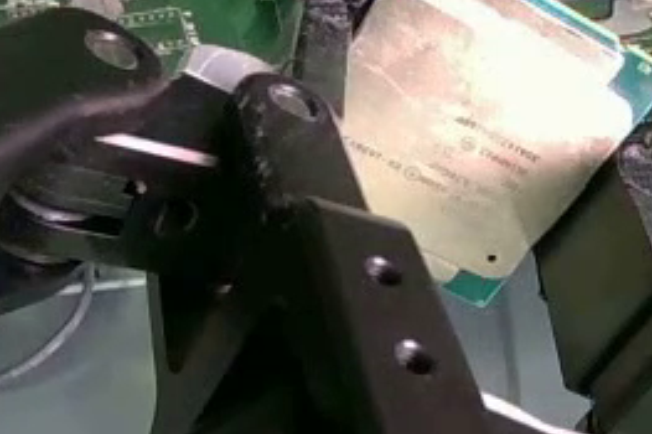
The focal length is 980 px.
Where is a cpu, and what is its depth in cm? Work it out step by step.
Position in the image: (506, 147)
Edges: (350, 50), (582, 193)
Size in pixels = √((582 - 350)² + (193 - 50)²) = 273 px
Physical size ≈ 4.1 cm
Depth = focal length × physical size / size in pixels = 980 × 4.1 / 273 = 14.7 cm
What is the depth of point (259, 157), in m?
0.105
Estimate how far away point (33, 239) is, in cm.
10.4
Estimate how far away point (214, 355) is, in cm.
10.3
